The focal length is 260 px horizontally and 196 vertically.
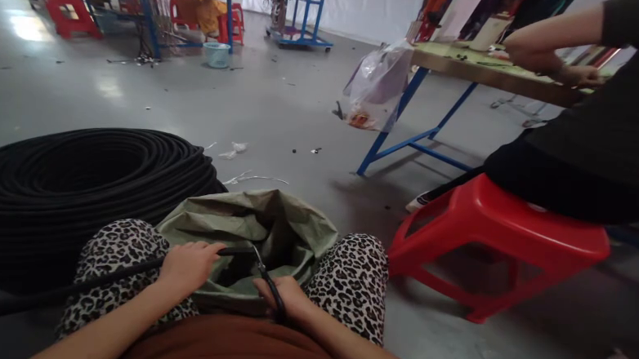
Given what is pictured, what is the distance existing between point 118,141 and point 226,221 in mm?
563

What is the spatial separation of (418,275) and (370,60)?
3.194 feet

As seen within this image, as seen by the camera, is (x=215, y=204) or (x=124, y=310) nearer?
(x=124, y=310)

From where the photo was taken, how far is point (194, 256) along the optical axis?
1.264 feet

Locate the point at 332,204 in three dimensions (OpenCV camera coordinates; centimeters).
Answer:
(5.6, 15.5, 122.8)

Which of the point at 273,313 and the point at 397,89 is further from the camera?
the point at 397,89

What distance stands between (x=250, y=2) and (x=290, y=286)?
8.377 m

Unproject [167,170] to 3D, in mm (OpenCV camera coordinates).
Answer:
(-496, -38, 793)

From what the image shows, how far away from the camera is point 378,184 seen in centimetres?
143.8

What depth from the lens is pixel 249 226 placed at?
32.13 inches

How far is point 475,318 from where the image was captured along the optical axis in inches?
37.85

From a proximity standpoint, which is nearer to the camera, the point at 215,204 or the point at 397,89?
the point at 215,204

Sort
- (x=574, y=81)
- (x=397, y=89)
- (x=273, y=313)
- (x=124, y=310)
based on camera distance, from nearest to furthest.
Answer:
(x=124, y=310), (x=273, y=313), (x=574, y=81), (x=397, y=89)

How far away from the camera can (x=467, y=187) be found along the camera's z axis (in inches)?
32.10

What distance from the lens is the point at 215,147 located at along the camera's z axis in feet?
4.540

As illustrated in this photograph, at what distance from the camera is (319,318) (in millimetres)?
381

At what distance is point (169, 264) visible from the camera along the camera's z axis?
1.237 feet

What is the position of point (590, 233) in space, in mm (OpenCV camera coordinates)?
(634, 167, 692)

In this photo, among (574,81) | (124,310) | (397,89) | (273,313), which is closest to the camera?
(124,310)

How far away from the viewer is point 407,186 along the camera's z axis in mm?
1466

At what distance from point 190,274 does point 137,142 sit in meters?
0.760

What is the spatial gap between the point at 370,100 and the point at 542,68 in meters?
0.543

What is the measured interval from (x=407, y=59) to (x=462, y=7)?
51.3 cm
